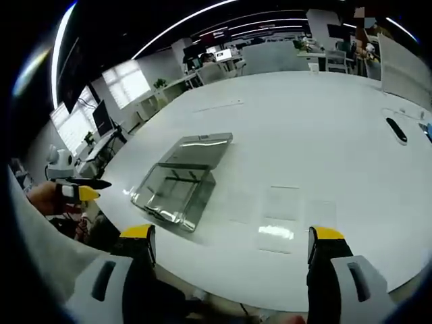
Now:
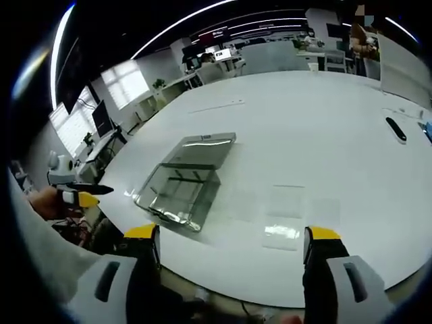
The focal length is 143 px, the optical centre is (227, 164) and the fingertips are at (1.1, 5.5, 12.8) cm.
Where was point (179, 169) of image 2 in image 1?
[176, 169]
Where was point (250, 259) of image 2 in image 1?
[244, 260]
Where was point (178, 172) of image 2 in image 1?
[174, 172]
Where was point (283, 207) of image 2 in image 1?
[279, 208]
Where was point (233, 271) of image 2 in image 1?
[228, 271]
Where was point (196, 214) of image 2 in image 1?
[190, 213]
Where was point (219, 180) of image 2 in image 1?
[214, 180]
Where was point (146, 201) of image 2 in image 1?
[143, 200]
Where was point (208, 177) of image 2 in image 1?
[202, 177]
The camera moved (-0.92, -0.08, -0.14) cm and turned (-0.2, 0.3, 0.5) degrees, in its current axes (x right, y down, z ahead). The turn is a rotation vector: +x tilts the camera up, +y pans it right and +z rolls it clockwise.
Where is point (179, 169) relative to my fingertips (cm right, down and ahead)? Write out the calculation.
Match in image 1: (176, 169)
Lens distortion: small
Without the rotation = (176, 169) rotated by (0.2, -0.3, -0.5) degrees = (175, 169)
Disparity in x = 175 − 179 = -4 px, too small to triangulate
Estimated depth ≈ 30.3 cm
Right of the camera ≈ -10.5 cm
Down from the camera ≈ 1.2 cm
Offset = (right, down, depth) − fingertips = (-10.5, 1.2, 30.3) − (1.1, 5.5, 12.8) = (-11.6, -4.3, 17.5) cm
Between the fingers? no
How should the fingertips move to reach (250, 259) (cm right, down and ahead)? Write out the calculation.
Match in image 1: (244, 260)
Lens distortion: too large to triangulate
Estimated depth ≈ 16.3 cm
Right of the camera ≈ 3.2 cm
Down from the camera ≈ 13.1 cm
Offset = (right, down, depth) − fingertips = (3.2, 13.1, 16.3) − (1.1, 5.5, 12.8) = (2.1, 7.6, 3.5) cm
Between the fingers? no
